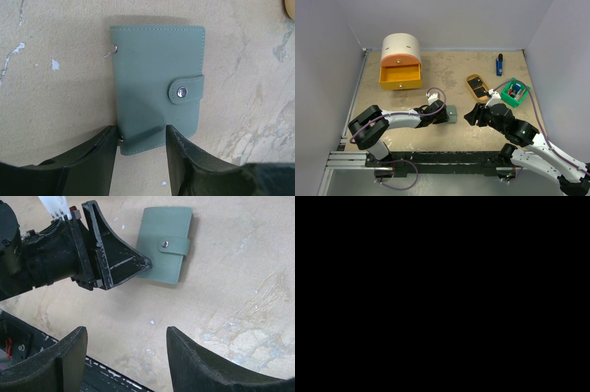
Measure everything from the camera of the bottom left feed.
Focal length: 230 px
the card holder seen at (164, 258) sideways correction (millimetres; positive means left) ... -52
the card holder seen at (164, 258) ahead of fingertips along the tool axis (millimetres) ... 174
